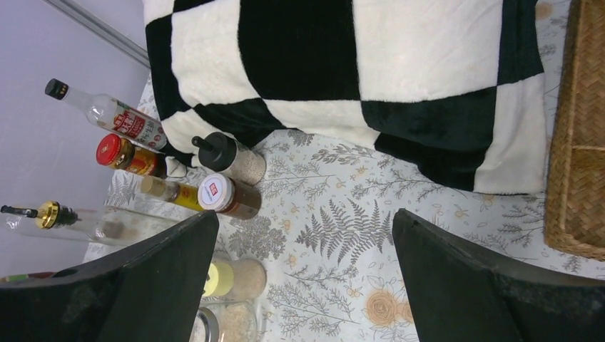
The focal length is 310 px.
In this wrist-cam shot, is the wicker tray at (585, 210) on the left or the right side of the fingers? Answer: right
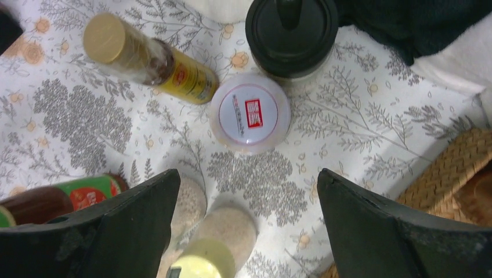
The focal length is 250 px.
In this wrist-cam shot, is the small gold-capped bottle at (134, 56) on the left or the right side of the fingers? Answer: left
